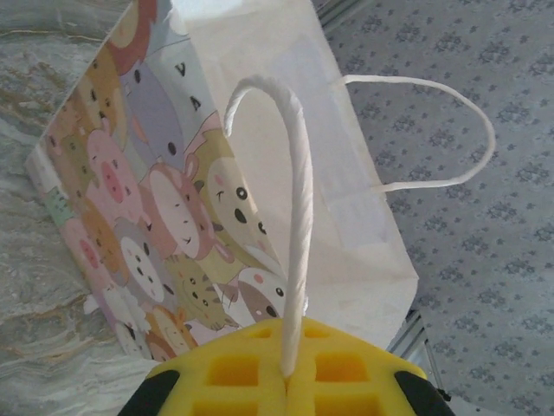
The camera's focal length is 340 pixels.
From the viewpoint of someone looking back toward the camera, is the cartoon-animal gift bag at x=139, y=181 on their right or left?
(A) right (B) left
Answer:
A
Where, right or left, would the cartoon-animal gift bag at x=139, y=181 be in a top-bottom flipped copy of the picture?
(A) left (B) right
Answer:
A
